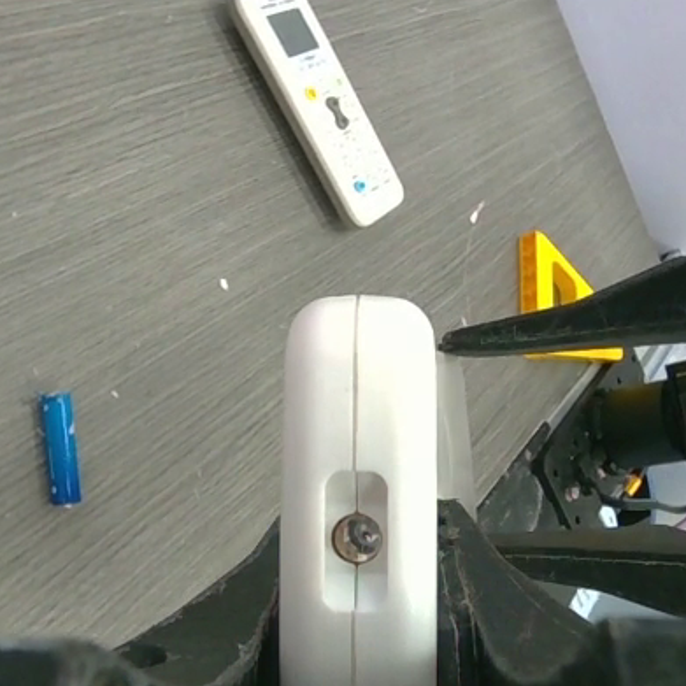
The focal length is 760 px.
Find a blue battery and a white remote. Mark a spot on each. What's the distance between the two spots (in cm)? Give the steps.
Blue battery: at (65, 483), depth ≈ 27.9 cm
White remote: at (281, 30), depth ≈ 38.8 cm
Difference in the image plane ≈ 23.1 cm
Depth difference = 38.8 - 27.9 = 10.9 cm
Total distance = √(difference in the image plane² + depth difference²) = √(23.1² + 10.9²) = 25.5 cm
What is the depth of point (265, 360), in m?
0.369
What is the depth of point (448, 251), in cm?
49.8
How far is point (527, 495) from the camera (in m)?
0.514
